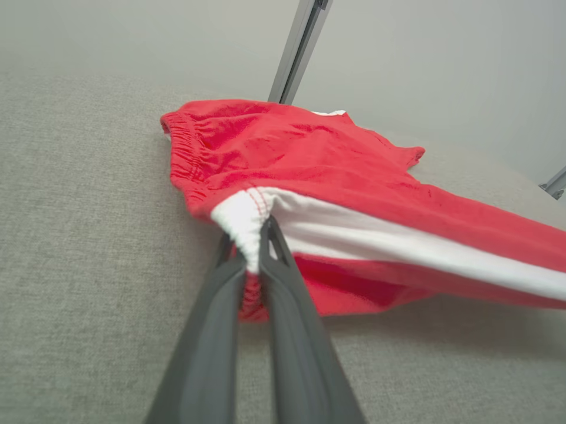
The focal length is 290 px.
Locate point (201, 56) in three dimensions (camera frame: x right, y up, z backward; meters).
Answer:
(-0.173, 0.335, -0.589)

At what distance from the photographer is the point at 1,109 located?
195mm

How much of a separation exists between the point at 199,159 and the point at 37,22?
606 mm

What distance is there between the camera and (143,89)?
29.5 centimetres

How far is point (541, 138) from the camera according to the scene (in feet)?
3.046

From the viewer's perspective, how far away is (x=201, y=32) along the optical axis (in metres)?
0.559

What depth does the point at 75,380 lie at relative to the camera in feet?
0.356

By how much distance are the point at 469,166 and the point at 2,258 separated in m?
0.534

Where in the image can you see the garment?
(331, 171)

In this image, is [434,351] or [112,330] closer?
[112,330]

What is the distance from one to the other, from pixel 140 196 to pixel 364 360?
6.49 inches

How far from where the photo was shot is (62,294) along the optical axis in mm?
125

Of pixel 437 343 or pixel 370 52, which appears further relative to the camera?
pixel 370 52

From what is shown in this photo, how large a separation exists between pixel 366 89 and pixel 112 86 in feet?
2.018

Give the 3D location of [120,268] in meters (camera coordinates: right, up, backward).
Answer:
(-0.084, -0.030, -0.143)

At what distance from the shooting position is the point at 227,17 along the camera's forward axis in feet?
1.808

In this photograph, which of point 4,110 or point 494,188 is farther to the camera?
point 494,188

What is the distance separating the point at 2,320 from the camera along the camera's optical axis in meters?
0.110
